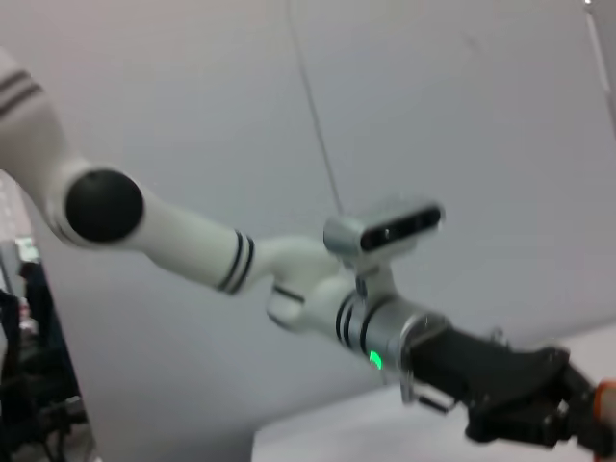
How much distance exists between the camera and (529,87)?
83.3 centimetres

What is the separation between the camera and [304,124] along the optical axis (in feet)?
2.658

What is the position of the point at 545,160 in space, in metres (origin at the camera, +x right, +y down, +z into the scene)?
(0.331, -0.104, 0.843)

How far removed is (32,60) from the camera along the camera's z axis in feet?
2.546

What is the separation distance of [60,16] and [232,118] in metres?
0.258

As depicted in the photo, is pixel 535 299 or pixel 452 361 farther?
pixel 535 299

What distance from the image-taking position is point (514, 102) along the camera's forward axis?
2.732 feet

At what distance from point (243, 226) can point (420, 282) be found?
0.869 feet

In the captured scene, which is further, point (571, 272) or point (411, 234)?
point (571, 272)

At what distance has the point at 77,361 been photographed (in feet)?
2.625

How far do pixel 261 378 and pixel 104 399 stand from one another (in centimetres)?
21.5

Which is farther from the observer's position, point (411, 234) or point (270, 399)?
point (270, 399)

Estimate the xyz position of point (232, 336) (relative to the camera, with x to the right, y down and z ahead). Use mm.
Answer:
(-115, 145, 816)

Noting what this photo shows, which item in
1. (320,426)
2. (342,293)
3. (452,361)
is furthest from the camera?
(320,426)

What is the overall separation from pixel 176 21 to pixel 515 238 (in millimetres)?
560

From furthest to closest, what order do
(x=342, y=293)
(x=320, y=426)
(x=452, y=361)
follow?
(x=320, y=426) > (x=342, y=293) > (x=452, y=361)

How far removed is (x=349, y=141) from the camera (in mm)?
817

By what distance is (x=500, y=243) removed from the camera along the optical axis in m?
0.847

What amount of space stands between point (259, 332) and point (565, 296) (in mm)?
448

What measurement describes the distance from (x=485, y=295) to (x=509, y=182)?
166 millimetres

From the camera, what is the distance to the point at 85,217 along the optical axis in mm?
458

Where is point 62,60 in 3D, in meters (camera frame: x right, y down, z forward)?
(-0.334, -0.228, 0.779)

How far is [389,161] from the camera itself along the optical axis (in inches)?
32.46
